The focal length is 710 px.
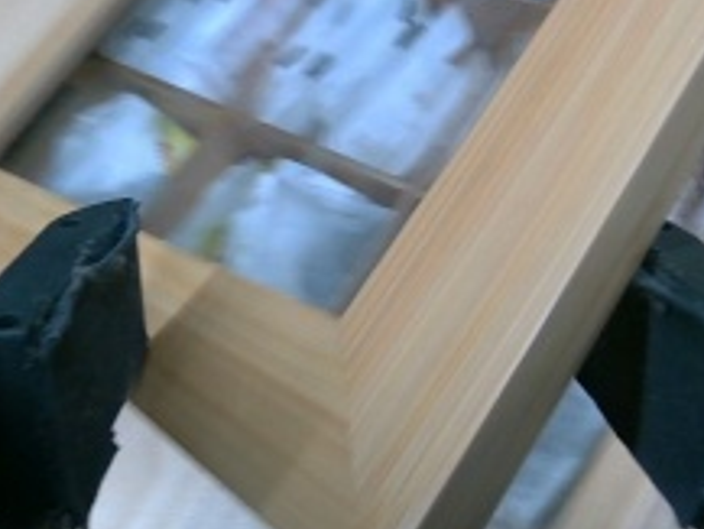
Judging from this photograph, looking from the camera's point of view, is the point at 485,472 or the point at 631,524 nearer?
the point at 485,472

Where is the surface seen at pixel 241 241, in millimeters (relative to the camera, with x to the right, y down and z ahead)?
(-32, -6, 201)

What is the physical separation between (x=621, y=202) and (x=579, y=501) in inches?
3.12

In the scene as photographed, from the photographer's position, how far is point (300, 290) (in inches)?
7.71

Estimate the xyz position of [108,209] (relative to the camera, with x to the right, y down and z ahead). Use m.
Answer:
(-0.036, -0.008, 0.103)

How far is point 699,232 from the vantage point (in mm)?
162

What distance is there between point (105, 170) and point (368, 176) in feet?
0.315

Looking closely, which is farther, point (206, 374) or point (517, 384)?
point (206, 374)

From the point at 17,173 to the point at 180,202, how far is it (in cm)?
7.1

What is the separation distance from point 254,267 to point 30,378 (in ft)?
0.413

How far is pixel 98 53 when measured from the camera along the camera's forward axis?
0.248m

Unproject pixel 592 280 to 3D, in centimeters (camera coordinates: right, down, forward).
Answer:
(2.9, 0.2, 8.7)

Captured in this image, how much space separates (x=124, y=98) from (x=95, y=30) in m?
0.031

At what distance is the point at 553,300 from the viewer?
0.278 feet

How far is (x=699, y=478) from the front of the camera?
81 mm

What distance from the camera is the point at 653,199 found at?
0.293ft

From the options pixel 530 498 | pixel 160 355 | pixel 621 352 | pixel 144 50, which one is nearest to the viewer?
pixel 621 352

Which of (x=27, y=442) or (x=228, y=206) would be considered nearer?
(x=27, y=442)

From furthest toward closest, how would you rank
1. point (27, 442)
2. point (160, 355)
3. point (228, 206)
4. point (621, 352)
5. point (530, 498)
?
1. point (228, 206)
2. point (530, 498)
3. point (160, 355)
4. point (621, 352)
5. point (27, 442)

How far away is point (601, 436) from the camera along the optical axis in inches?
6.13

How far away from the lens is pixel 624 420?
9.4 cm

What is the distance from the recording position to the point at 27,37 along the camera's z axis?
1.288ft

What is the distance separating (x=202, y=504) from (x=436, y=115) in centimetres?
14.9
